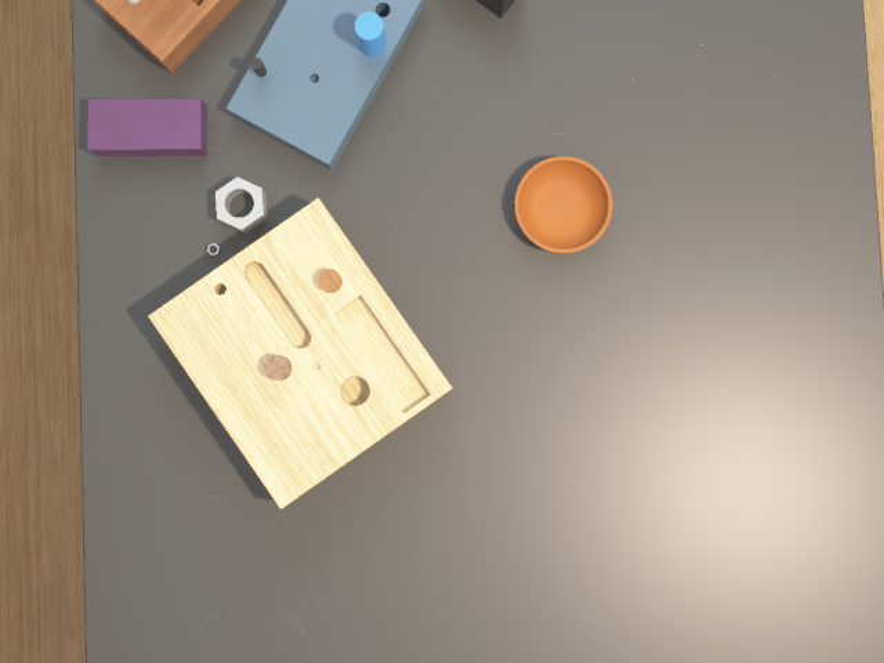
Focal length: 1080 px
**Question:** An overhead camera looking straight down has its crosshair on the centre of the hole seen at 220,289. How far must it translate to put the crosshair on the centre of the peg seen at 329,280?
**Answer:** approx. 87 mm

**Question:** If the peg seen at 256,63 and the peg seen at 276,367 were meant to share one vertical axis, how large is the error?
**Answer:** approx. 248 mm

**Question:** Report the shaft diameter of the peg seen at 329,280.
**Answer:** approx. 18 mm

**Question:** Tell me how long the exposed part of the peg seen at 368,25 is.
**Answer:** approx. 42 mm

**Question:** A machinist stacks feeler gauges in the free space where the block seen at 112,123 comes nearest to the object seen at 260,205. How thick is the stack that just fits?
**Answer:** approx. 35 mm

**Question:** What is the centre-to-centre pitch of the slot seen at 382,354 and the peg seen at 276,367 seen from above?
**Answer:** approx. 82 mm

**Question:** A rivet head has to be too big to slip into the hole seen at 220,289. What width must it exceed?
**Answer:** approx. 10 mm

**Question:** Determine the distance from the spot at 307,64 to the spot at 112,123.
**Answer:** approx. 168 mm

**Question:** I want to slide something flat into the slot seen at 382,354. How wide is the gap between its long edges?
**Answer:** approx. 26 mm

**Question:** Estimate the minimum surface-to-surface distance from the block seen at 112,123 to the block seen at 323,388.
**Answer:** approx. 96 mm

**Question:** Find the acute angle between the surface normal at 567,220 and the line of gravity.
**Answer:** approx. 0 degrees

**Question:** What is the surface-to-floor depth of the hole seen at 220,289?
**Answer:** approx. 18 mm

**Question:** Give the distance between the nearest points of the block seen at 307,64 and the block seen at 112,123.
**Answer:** approx. 20 mm

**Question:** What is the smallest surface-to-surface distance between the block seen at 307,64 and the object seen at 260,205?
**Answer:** approx. 43 mm

